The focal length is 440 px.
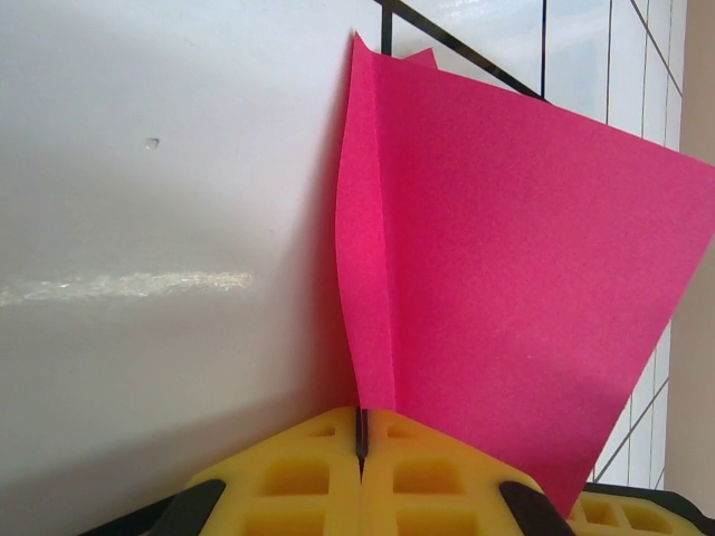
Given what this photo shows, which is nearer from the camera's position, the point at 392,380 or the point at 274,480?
the point at 274,480

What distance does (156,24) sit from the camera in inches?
2.56

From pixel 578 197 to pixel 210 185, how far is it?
0.08 metres

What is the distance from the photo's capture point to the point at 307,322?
0.09 metres

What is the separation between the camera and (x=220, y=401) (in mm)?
76

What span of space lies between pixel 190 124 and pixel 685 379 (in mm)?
626

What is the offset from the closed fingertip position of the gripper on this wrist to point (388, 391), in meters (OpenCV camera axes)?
(0.006, -0.007, 0.007)

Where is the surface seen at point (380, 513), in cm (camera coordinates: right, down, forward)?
(0.3, 3.2, 5.7)

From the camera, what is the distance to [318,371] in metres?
0.09

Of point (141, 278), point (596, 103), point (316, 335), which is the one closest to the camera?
point (141, 278)

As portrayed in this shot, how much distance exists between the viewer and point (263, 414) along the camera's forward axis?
0.08 meters

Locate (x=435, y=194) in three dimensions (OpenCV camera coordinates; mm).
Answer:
(18, -17, 98)

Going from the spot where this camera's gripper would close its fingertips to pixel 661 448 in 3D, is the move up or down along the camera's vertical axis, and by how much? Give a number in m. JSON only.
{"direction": "down", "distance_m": 0.155}

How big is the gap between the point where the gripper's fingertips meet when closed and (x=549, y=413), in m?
0.04

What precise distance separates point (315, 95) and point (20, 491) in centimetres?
7.9

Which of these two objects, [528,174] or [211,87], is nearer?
[211,87]

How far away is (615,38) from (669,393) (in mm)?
447

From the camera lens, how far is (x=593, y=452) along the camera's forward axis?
0.341 ft

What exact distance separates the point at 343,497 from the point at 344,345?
0.132 ft

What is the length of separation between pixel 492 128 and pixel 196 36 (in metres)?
0.06

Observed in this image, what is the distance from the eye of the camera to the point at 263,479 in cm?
6.7

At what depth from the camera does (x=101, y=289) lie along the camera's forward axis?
6.1 centimetres

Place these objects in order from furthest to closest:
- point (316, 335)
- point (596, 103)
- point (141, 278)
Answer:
point (596, 103) > point (316, 335) > point (141, 278)

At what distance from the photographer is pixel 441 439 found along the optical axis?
77 mm

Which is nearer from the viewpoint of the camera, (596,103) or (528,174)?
(528,174)

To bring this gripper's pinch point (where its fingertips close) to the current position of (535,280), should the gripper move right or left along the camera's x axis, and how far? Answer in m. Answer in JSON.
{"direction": "right", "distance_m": 0.039}

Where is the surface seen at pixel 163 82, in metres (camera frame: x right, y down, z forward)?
(-0.029, -0.028, 0.066)
